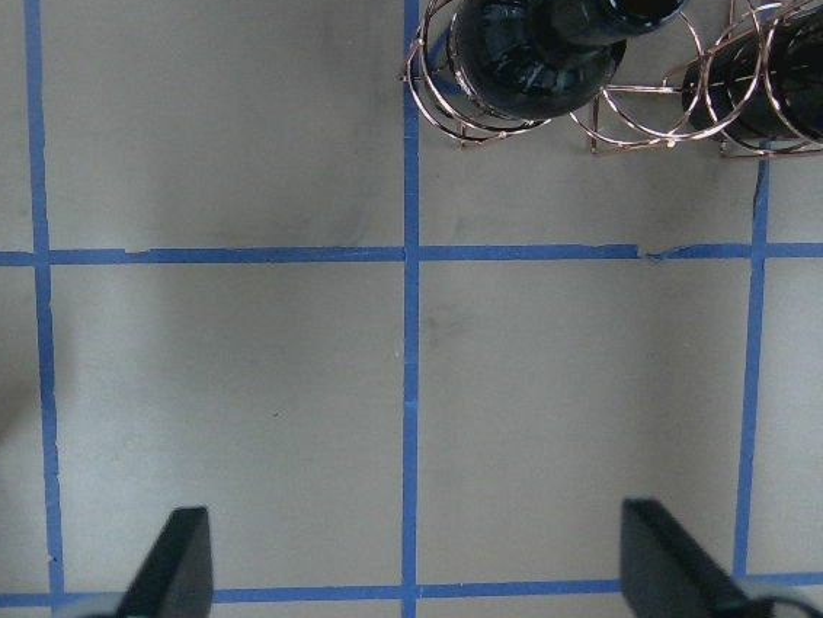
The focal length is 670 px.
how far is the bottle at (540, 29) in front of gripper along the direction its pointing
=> About 97mm, forward only.
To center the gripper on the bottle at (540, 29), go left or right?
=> Right, judging by the image.
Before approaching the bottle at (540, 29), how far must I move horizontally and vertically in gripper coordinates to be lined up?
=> Shift 53mm right and 137mm up.
